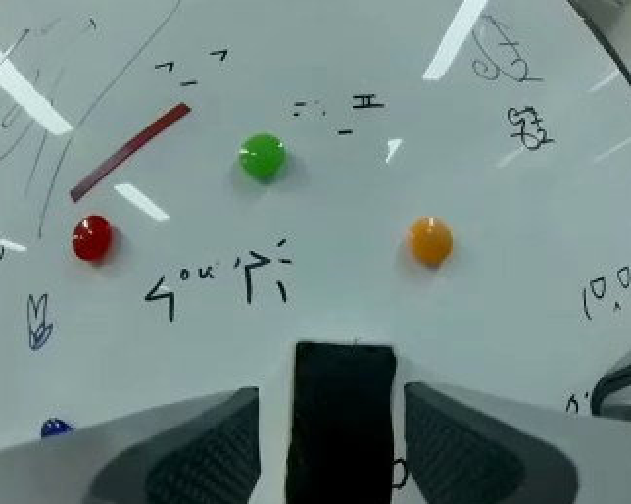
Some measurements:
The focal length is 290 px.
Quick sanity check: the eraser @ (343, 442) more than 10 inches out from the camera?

No

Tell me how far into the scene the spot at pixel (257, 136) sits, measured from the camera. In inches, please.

7.2 inches

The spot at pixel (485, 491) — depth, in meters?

0.052 meters

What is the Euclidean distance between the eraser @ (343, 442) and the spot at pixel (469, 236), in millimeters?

152 millimeters

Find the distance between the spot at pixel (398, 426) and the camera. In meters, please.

0.135 meters

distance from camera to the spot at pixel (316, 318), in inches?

6.8 inches

